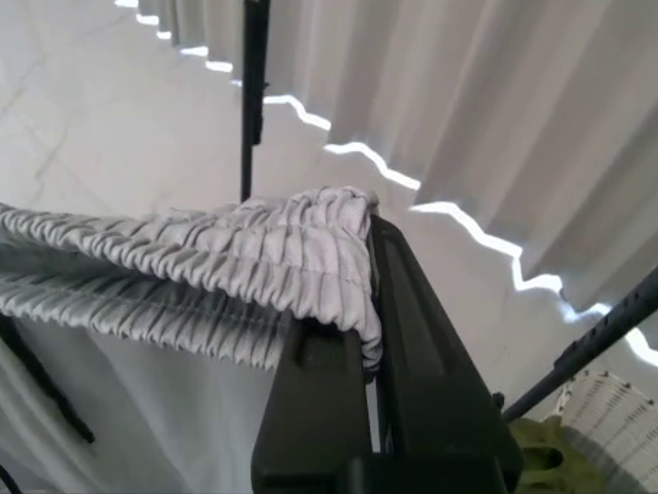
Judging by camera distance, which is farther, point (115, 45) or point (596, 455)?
point (115, 45)

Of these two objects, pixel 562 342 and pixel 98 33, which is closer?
pixel 562 342

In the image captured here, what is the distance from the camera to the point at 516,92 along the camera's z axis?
1238 mm

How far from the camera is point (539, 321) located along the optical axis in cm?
135.9

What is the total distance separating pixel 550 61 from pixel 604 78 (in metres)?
0.13

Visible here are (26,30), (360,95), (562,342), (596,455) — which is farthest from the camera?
(26,30)

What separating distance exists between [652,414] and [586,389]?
0.10 m

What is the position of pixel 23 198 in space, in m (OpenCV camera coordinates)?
(-0.913, -0.146, 1.360)

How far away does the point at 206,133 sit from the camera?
1684 mm

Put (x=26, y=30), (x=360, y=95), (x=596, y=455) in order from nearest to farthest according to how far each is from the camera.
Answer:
(x=596, y=455)
(x=360, y=95)
(x=26, y=30)

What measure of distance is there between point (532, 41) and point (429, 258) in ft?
2.13

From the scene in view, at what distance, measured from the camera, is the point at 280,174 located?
160.4 centimetres

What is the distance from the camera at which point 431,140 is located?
1496 mm

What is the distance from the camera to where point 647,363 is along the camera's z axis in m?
1.31

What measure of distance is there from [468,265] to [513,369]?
34.2cm

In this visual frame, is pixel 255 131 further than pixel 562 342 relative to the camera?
No

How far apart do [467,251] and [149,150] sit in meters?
1.12

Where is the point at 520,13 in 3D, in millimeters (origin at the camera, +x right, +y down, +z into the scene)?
(462, -563, 1126)

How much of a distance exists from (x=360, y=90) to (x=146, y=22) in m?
1.18

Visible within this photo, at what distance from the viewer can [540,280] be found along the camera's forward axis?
1426 millimetres

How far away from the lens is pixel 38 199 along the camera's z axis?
1374 millimetres

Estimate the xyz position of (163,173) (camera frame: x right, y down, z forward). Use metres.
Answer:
(-0.549, -0.242, 1.528)

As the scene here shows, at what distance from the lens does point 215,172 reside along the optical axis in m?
1.56
